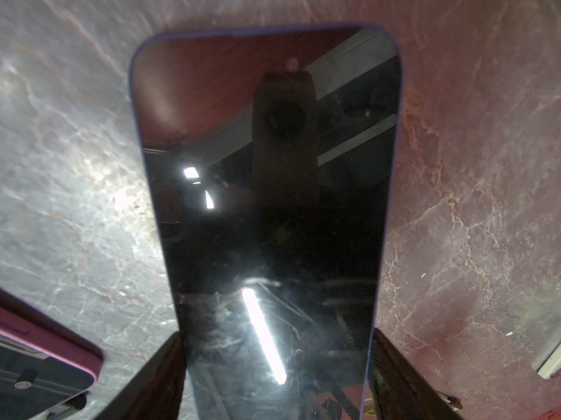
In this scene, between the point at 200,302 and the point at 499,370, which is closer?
the point at 200,302

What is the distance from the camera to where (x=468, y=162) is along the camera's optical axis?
4.38 inches

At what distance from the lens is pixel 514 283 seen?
18.1 cm

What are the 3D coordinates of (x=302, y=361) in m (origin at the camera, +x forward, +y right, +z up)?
(0.091, 0.008, -0.054)

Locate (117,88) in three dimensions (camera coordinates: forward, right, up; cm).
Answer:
(6.6, -4.6, 3.3)

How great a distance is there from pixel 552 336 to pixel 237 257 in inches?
14.89

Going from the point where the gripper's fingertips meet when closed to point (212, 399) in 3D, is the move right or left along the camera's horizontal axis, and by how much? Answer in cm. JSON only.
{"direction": "left", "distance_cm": 2.6}

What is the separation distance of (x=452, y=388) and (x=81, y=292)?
363 mm

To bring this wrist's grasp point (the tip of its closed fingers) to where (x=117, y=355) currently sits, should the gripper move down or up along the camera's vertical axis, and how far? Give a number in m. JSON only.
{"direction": "down", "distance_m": 0.020}

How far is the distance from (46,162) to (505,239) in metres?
0.23

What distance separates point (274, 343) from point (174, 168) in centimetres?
6.8

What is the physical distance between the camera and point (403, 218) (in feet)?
0.39

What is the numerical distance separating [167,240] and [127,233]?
2.3 cm

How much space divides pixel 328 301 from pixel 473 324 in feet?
0.64

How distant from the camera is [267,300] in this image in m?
0.08

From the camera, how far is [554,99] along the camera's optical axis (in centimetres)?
10.5

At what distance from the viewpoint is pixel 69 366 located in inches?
4.10

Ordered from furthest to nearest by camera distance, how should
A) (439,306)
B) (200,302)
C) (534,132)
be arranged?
(439,306) → (534,132) → (200,302)

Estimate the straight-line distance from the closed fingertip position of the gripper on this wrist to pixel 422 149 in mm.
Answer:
97

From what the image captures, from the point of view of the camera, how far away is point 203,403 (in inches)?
3.82

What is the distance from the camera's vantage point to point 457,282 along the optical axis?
161 millimetres

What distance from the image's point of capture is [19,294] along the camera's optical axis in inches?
3.53

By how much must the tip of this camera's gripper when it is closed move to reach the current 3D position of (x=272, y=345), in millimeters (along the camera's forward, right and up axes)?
(-7, -1, 2)

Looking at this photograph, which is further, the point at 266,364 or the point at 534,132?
the point at 534,132

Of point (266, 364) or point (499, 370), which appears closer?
point (266, 364)

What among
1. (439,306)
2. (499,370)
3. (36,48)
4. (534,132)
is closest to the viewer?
(36,48)

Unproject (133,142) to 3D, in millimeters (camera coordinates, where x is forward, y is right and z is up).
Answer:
(74, -47, 20)
